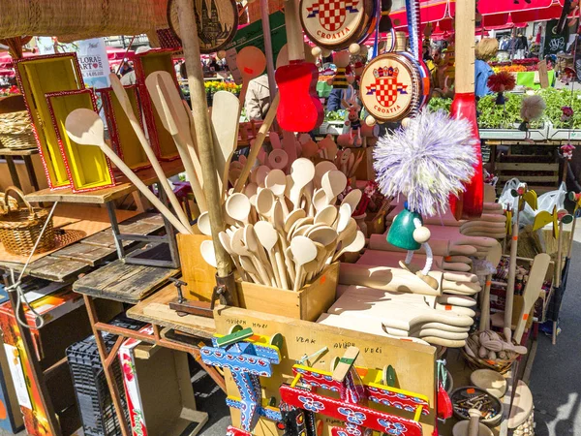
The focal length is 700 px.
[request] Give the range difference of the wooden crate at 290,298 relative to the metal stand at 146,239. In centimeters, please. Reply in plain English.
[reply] Something like -37 cm.
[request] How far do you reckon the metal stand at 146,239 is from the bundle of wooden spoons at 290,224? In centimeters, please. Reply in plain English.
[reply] About 53 cm, straight-line.
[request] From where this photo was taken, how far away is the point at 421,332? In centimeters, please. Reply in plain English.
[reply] 143 cm, roughly.
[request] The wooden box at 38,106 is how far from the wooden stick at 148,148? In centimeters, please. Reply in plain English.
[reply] Looks like 38 cm.
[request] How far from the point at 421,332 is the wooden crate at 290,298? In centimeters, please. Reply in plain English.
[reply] About 28 cm, straight-line.
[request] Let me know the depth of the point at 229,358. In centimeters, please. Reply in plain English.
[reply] 143 cm.
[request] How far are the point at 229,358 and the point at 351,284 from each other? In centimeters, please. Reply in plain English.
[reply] Around 35 cm.
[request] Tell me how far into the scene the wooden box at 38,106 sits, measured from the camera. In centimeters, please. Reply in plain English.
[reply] That's 173 cm.
